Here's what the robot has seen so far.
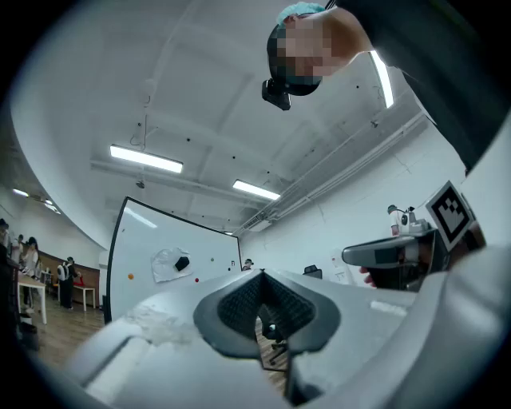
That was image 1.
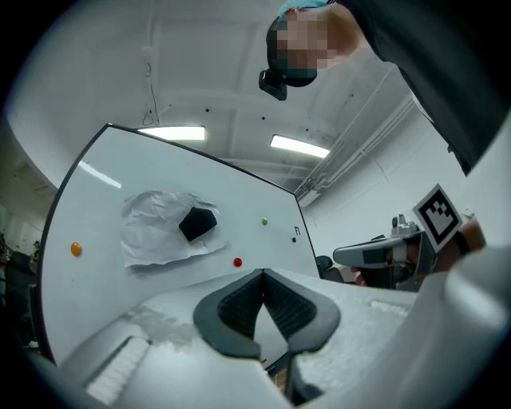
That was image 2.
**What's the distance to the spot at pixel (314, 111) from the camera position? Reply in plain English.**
The camera is 204 centimetres from the spot at pixel (314, 111).

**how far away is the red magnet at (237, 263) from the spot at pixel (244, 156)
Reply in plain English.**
About 293 centimetres.

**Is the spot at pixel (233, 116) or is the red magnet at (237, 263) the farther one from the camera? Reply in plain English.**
Farther: the spot at pixel (233, 116)

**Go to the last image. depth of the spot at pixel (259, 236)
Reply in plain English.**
Around 51 centimetres.

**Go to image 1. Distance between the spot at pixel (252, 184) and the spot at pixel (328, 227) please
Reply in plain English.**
Around 235 centimetres.

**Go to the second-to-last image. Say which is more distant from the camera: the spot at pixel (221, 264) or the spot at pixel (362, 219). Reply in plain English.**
Farther: the spot at pixel (362, 219)

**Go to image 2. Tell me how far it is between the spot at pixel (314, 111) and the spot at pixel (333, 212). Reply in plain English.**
That's roughly 268 centimetres.

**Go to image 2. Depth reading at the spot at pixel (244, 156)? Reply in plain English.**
It's about 289 centimetres away.

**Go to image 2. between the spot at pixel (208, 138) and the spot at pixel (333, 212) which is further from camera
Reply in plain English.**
The spot at pixel (333, 212) is the more distant one.

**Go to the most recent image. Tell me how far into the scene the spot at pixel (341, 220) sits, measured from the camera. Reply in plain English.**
About 295 centimetres.

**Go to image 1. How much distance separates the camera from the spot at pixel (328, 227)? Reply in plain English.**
Depth: 299 centimetres.

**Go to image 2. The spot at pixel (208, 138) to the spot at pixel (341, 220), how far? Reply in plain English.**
It comes to 395 centimetres.

